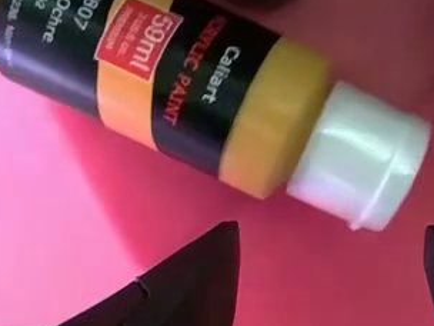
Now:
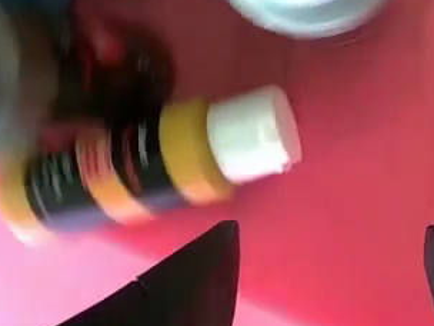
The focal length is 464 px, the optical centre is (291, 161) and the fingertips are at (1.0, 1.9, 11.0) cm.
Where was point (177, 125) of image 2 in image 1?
[286, 84]
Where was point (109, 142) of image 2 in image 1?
[175, 29]
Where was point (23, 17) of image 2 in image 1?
out of view
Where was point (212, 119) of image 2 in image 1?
[333, 107]
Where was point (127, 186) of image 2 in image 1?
[159, 102]
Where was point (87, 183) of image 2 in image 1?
[104, 54]
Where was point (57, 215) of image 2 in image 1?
[23, 51]
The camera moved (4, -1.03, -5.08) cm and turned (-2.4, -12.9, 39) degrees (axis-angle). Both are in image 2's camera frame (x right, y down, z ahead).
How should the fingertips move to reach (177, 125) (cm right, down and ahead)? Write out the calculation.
Same point in image 1: (286, 84)
Lens distortion: small
Corrected for the turn = (286, 84) rotated by (2.4, 12.9, -39) degrees = (329, 51)
Parallax in x = 329 - 177 = 152 px
Pixels from centre = 329 - 291 = 38 px
Depth = (focal length · move right - pixels from centre · move ahead) / parallax = (464 · 4 - 38 · (-5.08)) / 152 = (1856 - (-193.04)) / 152 = 2049.04 / 152 = 13.5 cm
Right of the camera = (x - centre x) · depth / focal length = (177 - 291) · 13.5 / 464 = -3.3 cm
Down from the camera = (y - centre y) · depth / focal length = (125 - 161) · 13.5 / 464 = -1.0 cm
Offset = (right, down, depth) - fingertips = (-3.3, -1.0, 13.5) - (1.0, 1.9, 11.0) = (-4.3, -2.9, 2.5) cm
If I closed now, would that point be between the fingertips? no
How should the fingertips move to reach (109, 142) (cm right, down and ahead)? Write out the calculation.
Same point in image 1: (175, 29)
Lens distortion: small
Corrected for the turn = (175, 29) rotated by (2.4, 12.9, -39) degrees = (213, 82)
Parallax in x = 213 - 109 = 104 px
Pixels from centre = 213 - 291 = -78 px
Depth = (focal length · move right - pixels from centre · move ahead) / parallax = (464 · 4 - (-78) · (-5.08)) / 104 = (1856 - 396.24) / 104 = 1459.76 / 104 = 14.0 cm
Right of the camera = (x - centre x) · depth / focal length = (109 - 291) · 14.0 / 464 = -5.5 cm
Down from the camera = (y - centre y) · depth / focal length = (142 - 161) · 14.0 / 464 = -0.6 cm
Offset = (right, down, depth) - fingertips = (-5.5, -0.6, 14.0) - (1.0, 1.9, 11.0) = (-6.5, -2.5, 3.0) cm
If I closed now, would that point be between the fingertips? no
